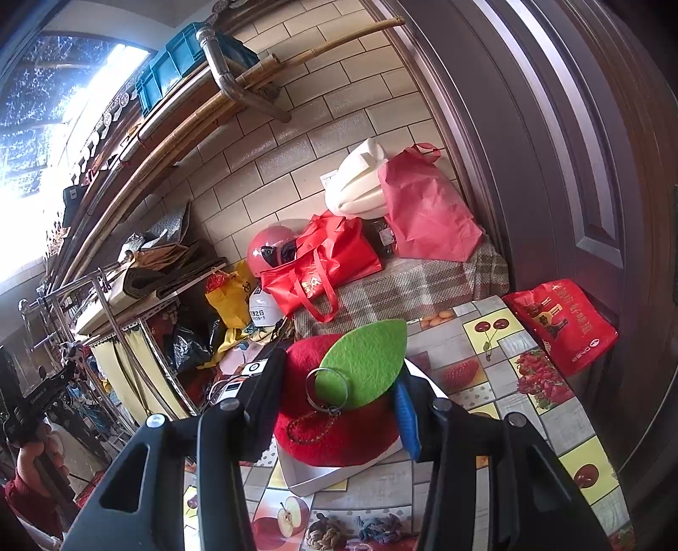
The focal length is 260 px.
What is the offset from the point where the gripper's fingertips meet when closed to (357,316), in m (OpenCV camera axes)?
(0.070, 0.064, 0.750)

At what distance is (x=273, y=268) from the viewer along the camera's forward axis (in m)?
0.90

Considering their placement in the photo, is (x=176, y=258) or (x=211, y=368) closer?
(x=176, y=258)

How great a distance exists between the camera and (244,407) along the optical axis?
7.4 centimetres

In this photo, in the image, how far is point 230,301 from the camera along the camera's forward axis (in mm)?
1067

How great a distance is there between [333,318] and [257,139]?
2.907ft

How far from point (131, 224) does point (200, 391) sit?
121.7cm

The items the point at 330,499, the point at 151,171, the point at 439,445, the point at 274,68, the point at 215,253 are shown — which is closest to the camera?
the point at 439,445

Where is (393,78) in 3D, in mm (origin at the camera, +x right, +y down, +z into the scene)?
(242, -892, 835)

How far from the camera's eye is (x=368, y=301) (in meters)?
0.85

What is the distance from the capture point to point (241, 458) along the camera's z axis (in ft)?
0.20

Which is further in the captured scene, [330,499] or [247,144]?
[247,144]

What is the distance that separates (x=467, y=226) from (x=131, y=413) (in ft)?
7.92

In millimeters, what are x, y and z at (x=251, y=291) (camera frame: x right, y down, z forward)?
(-384, 19, 1139)

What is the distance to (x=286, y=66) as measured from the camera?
575mm

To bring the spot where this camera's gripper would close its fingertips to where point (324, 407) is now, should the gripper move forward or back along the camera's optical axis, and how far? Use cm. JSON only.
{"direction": "back", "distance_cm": 3.5}

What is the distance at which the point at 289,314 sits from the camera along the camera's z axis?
916 millimetres

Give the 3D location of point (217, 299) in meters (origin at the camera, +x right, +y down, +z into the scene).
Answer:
(-0.506, 0.052, 1.033)

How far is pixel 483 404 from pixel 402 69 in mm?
1225

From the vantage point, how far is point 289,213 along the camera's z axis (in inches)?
45.26

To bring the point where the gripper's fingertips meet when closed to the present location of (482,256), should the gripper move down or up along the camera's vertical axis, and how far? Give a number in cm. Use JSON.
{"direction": "up", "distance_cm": 12.6}

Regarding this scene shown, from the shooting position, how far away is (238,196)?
1.16 m

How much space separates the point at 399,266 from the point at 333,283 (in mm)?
219

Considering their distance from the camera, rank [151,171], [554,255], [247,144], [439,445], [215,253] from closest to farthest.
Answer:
[439,445] < [554,255] < [151,171] < [247,144] < [215,253]

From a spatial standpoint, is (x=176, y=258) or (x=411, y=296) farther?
(x=176, y=258)

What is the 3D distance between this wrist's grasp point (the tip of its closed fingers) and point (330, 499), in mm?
357

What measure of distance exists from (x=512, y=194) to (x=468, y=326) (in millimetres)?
407
